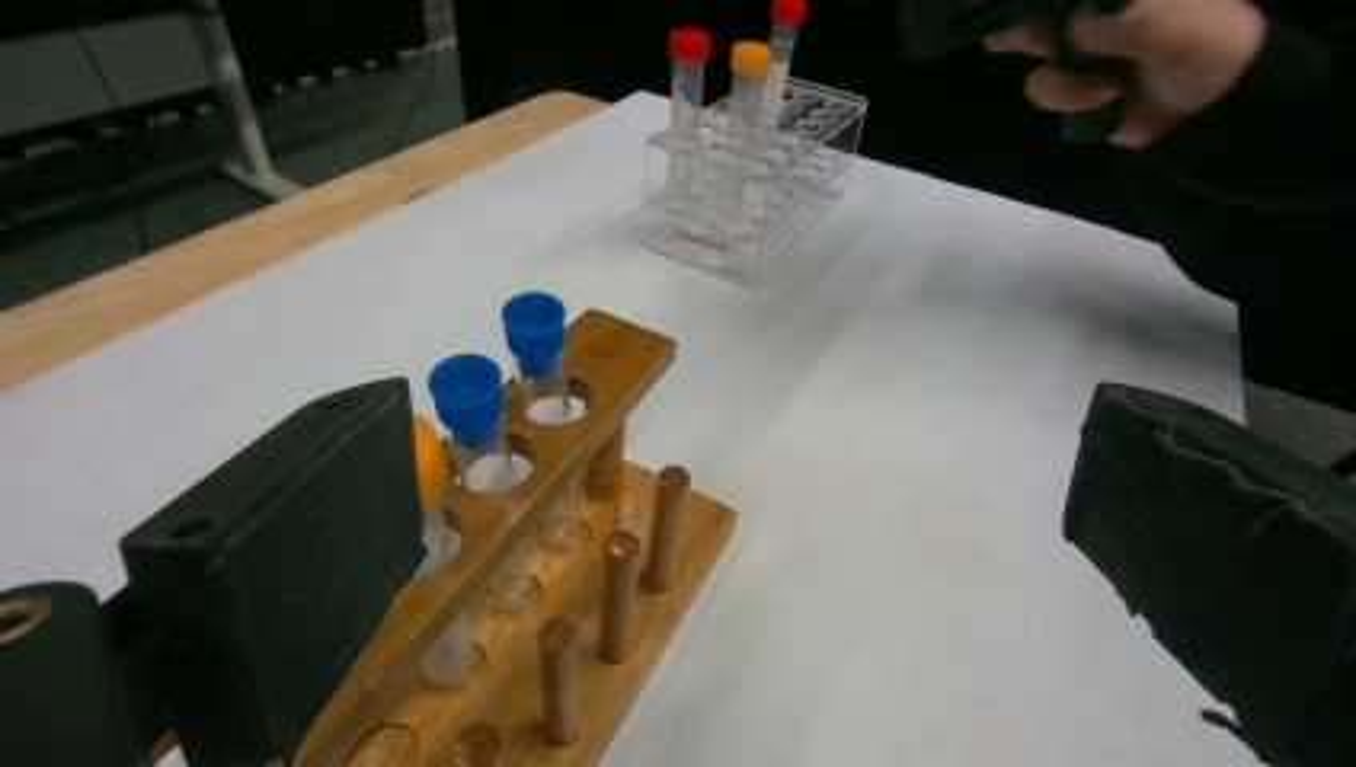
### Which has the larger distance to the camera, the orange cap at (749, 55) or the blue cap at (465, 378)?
the orange cap

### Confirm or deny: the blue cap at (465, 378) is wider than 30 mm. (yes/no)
no

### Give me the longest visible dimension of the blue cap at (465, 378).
22 mm

